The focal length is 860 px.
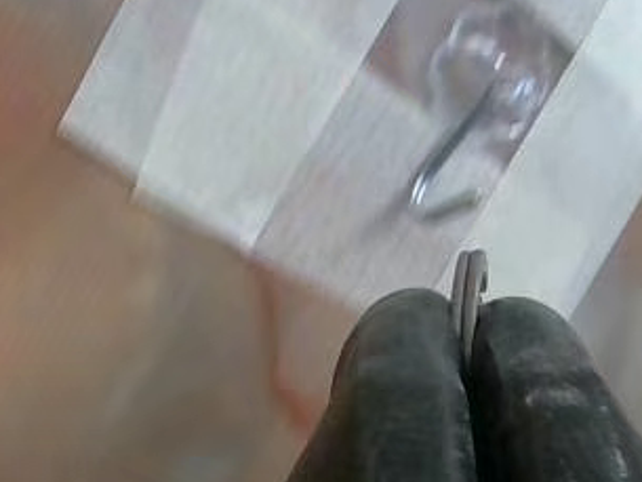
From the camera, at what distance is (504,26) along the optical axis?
144 millimetres

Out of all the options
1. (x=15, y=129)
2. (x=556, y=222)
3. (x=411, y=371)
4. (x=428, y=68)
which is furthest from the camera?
(x=556, y=222)

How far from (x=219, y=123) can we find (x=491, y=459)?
0.077 m

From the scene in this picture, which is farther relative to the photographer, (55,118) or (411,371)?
(55,118)

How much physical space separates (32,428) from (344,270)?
0.185 ft

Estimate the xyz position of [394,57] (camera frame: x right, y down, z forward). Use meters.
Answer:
(0.012, -0.030, 0.138)

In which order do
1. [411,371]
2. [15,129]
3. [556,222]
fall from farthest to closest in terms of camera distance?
[556,222], [15,129], [411,371]

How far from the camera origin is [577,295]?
171mm

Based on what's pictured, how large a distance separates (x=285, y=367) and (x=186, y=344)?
0.063 ft

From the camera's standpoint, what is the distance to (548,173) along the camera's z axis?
0.158 metres

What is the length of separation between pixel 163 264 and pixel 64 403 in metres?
0.027

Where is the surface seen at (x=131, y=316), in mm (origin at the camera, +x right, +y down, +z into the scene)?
(-30, 12, 134)

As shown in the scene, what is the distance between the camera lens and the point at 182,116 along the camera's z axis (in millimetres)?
127

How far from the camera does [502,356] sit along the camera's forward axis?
78 millimetres

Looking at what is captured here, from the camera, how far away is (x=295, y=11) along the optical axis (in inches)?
5.09

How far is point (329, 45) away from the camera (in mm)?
133

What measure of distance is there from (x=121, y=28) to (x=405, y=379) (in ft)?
0.237

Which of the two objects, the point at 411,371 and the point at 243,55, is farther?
the point at 243,55

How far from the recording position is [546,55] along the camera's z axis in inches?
5.88

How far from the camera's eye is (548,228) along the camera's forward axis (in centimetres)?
16.3

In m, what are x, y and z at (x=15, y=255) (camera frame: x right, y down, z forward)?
(-0.044, 0.002, 0.124)

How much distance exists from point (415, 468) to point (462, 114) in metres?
0.095

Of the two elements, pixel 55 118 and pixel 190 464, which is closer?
pixel 55 118
